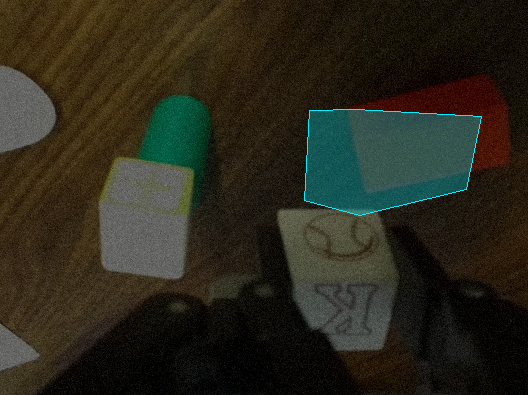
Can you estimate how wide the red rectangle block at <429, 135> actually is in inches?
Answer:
1.5
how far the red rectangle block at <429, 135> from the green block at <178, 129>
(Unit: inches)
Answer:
4.0
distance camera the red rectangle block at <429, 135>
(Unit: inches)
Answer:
9.2
